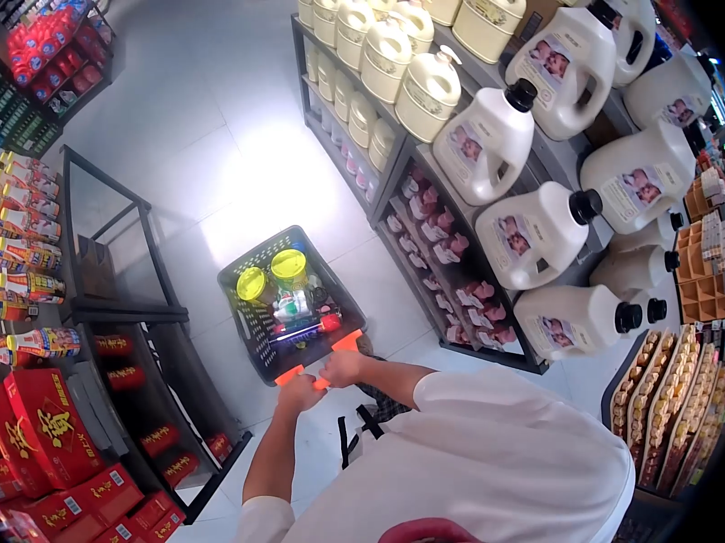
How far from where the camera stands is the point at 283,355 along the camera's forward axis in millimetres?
1001

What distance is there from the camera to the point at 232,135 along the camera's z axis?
151.8 cm

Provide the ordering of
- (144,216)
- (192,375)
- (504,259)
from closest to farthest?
(504,259), (192,375), (144,216)

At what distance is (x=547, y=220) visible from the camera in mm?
430

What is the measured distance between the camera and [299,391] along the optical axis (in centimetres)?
56.1

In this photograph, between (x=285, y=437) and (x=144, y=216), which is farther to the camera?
(x=144, y=216)

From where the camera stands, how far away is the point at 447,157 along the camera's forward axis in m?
0.654

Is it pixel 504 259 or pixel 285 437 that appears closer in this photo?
pixel 285 437

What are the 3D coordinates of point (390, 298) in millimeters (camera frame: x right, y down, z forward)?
(151, 147, 1496)

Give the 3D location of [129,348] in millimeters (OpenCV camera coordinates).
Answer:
(-908, 330, 797)

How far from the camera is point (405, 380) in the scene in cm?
47.4

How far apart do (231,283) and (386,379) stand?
75.4 cm

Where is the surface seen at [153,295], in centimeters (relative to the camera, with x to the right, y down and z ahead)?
(-116.3, 15.2, 125.3)

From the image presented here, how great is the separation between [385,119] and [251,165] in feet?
3.550

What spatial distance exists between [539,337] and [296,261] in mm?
864

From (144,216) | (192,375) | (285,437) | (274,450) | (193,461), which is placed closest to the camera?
(274,450)

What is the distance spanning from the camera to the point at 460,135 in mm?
559

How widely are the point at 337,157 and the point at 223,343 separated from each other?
47.58 inches

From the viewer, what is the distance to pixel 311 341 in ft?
3.494

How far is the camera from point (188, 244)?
1.438 m

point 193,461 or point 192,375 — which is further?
point 192,375

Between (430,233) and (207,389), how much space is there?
1.329m

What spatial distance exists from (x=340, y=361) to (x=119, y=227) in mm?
1734
